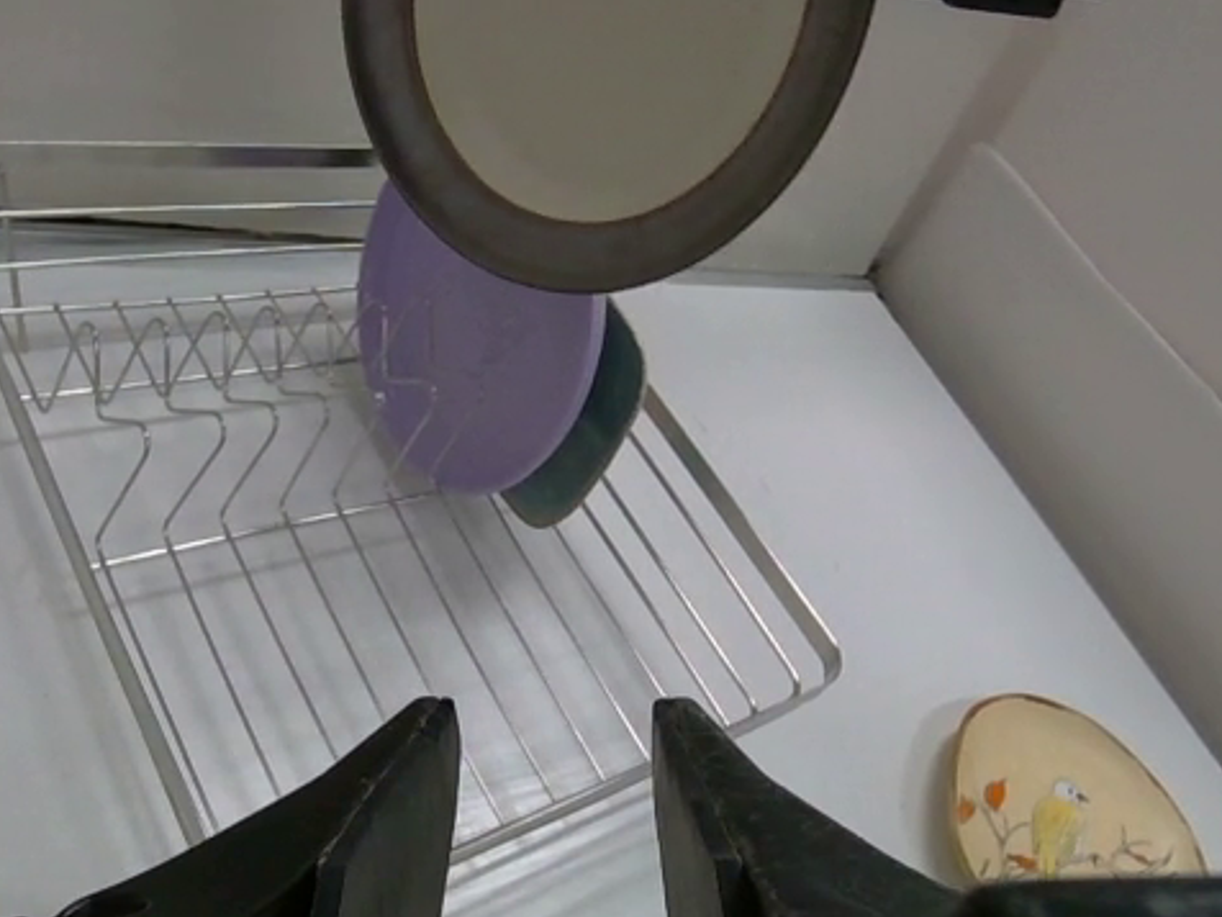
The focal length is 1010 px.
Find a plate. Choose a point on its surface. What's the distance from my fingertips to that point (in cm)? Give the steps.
Where the fingertips would meet: pixel (550, 715), depth ≈ 14.9 cm
Plate: pixel (596, 142), depth ≈ 38.5 cm
Forward = object depth - fingertip depth = 38.5 - 14.9 = 23.6 cm
Right of the fingertips ≈ 0.8 cm
Down from the fingertips ≈ -19.4 cm
Distance = sqrt(forward^2 + right^2 + down^2) = sqrt(23.6^2 + 0.8^2 + (-19.4)^2) = 30.6 cm
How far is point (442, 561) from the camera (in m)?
0.570
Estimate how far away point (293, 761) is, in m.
0.468
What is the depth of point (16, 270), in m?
0.571
